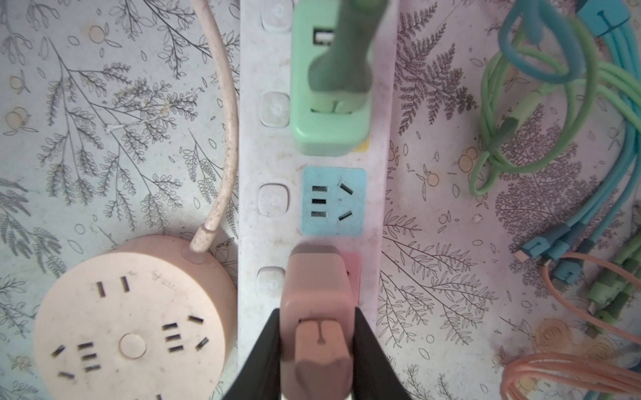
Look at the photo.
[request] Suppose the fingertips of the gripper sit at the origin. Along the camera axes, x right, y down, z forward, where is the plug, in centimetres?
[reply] 0.1, -2.1, -1.8
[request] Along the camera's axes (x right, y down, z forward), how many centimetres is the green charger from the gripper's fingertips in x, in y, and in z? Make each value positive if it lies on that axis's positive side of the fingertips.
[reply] 0.5, -7.3, -2.7
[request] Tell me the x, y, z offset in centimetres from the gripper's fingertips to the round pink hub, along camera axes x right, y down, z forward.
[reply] -9.8, 1.2, 2.6
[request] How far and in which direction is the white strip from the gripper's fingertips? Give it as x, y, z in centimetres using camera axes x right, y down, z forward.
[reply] 3.4, -4.4, 2.5
